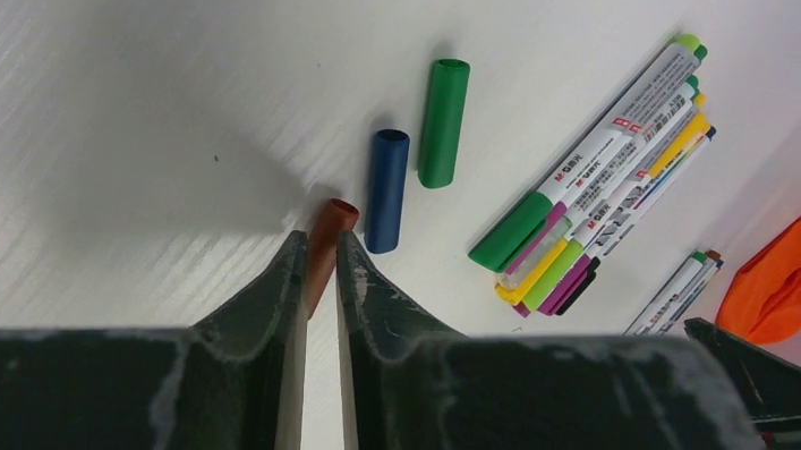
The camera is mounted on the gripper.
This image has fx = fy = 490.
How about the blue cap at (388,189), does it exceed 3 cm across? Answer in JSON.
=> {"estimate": false}
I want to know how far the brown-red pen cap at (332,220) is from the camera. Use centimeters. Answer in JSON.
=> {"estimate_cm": 15.5}
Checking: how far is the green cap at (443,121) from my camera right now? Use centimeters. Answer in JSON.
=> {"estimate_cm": 15.7}
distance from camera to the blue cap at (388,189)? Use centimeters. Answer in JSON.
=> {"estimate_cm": 15.7}
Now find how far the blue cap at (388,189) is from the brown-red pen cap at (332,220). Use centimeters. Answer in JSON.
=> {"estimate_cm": 2.0}
